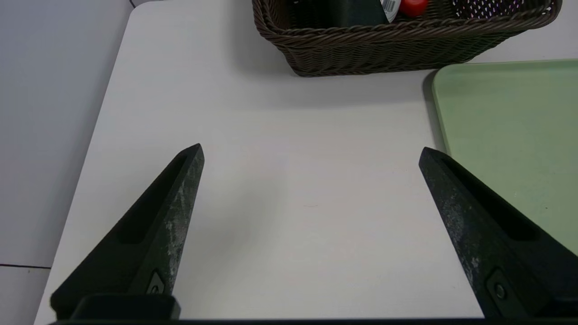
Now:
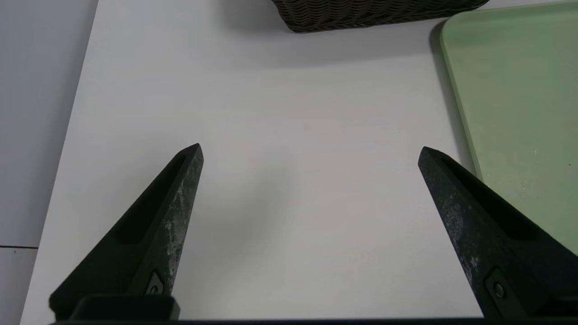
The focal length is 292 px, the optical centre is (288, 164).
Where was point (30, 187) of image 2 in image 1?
[49, 209]
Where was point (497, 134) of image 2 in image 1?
[483, 178]
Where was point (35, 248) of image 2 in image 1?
[48, 268]
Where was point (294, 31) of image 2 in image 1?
[299, 76]
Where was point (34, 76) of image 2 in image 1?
[62, 108]
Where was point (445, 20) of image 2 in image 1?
[436, 71]
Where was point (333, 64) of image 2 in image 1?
[333, 107]
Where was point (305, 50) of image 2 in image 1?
[309, 93]
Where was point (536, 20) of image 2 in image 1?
[518, 75]
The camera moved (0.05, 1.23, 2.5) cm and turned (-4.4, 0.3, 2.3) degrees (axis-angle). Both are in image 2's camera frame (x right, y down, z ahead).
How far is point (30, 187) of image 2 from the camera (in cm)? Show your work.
Match in image 1: (49, 209)
Lens distortion: small
Without the rotation = (49, 209) rotated by (4.4, -0.3, -2.3) degrees = (50, 196)
Shift in x = 50 - 30 = 20 px
Pixels from centre = 50 - 288 = -238 px
Depth = (focal length × move right - pixels from centre × move ahead) / shift = (292 × 0.05 - (-238) × 2.5) / 20 = (14.6 - (-595)) / 20 = 609.6 / 20 = 30.5 cm
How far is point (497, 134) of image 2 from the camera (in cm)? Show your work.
Match in image 1: (483, 178)
Lens distortion: small
Without the rotation = (483, 178) rotated by (4.4, -0.3, -2.3) degrees = (481, 148)
Shift in x = 481 - 497 = -16 px
Pixels from centre = 481 - 288 = 193 px
Depth = (focal length × move right - pixels from centre × move ahead) / shift = (292 × 0.05 - 193 × 2.5) / (-16) = (14.6 - 482.5) / (-16) = -467.9 / (-16) = 29.2 cm
